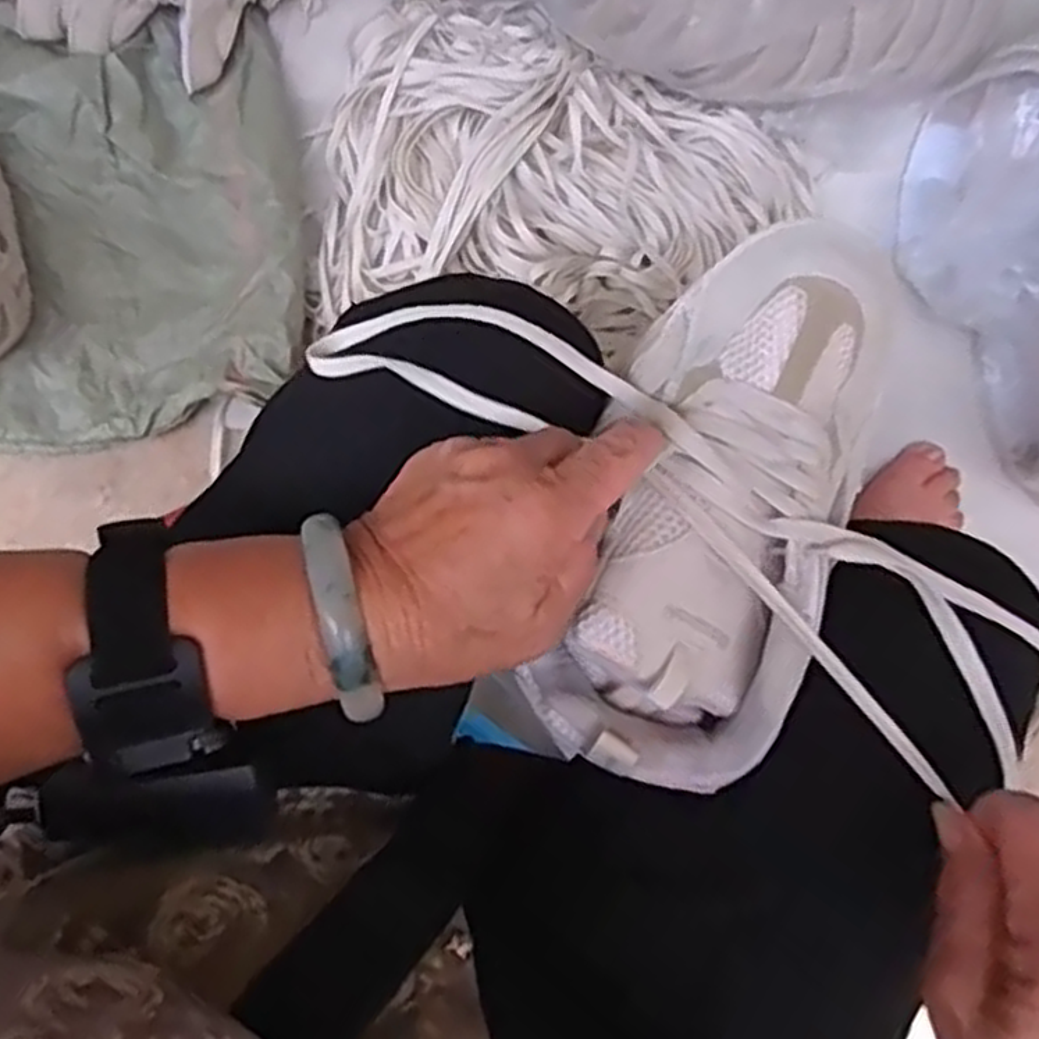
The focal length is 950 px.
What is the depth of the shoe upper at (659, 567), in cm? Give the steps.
Opposite edges: (827, 226), (623, 772)
Physical size ≈ 22.2 cm
Size in the image = √((827 − 623)² + (772 − 226)²) = 583 px
Distance = focal length × physical size ÷ size in the image = 950 × 22.2 ÷ 583 = 36.2 cm
